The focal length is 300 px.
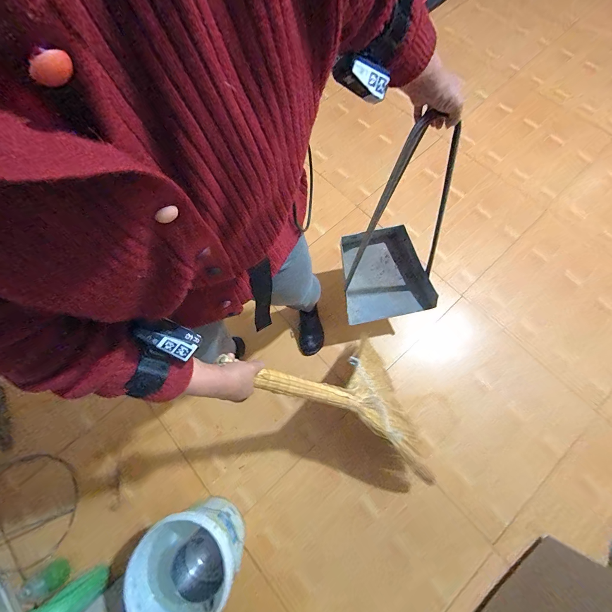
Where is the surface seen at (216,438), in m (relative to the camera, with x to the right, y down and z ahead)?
(-0.337, 0.501, 1.121)

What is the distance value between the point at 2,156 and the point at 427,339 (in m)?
1.31

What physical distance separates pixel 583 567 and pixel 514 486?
8.96 inches

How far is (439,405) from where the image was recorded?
116.1 cm

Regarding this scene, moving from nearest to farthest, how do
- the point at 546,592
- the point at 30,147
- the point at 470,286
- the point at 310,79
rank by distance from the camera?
the point at 30,147, the point at 310,79, the point at 546,592, the point at 470,286

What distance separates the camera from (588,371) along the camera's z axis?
1.14m

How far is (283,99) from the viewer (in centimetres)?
20.6

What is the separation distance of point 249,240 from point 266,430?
3.263 feet

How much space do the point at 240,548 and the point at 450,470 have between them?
0.74m

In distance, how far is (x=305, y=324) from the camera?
1199 millimetres

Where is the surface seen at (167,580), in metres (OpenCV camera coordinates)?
(-0.396, 0.784, 0.848)

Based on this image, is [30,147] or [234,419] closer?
[30,147]

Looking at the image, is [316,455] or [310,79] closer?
[310,79]

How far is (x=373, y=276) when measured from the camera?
1107mm

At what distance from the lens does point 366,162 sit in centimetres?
164.4

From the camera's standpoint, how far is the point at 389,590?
96.4cm

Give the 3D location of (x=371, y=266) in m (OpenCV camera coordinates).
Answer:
(0.244, -0.146, 1.109)

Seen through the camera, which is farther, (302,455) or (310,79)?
(302,455)

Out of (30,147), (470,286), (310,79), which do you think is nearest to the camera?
(30,147)

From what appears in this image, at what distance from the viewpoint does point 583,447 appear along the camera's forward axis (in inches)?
42.02

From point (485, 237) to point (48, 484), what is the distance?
197.5cm

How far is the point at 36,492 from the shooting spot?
1.05m

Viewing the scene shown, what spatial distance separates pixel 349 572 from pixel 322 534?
0.426 ft
